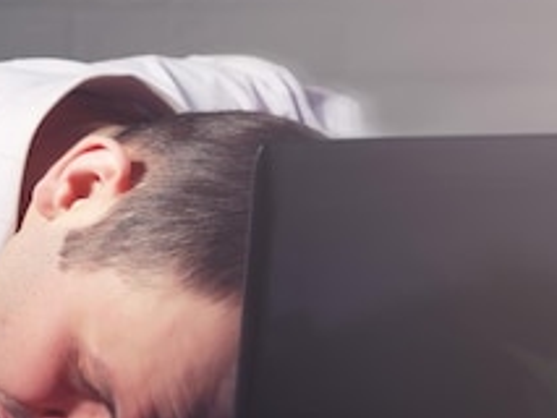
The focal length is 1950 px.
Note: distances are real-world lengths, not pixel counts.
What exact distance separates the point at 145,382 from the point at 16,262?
15cm

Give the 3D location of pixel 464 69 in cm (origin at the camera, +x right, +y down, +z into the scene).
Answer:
(28, -21, 298)

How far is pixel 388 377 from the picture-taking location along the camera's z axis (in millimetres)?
708

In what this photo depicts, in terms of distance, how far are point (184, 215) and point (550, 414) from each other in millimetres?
451

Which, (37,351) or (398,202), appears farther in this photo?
(37,351)

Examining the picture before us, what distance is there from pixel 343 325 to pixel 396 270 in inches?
1.1

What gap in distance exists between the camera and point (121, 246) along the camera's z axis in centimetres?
115

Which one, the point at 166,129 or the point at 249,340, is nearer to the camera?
the point at 249,340

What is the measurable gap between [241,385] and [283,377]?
0.02 m

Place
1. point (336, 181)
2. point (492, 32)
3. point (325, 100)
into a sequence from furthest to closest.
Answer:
point (492, 32), point (325, 100), point (336, 181)

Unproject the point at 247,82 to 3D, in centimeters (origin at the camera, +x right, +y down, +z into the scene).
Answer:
(-2, -9, 144)

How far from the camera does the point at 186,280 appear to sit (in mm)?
1098

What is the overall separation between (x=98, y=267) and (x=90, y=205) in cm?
6

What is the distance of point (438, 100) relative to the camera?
2.97 metres

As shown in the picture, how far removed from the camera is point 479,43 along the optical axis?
2.98 metres

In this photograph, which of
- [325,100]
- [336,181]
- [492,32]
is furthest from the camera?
[492,32]

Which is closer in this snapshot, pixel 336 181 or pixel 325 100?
pixel 336 181

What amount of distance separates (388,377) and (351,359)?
1 centimetres

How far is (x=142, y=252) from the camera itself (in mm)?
1128

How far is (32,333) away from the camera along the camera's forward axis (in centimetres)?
119

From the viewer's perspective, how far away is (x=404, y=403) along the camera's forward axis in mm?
709

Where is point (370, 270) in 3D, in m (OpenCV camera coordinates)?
(0.03, 0.02, 0.70)

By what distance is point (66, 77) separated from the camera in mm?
1347
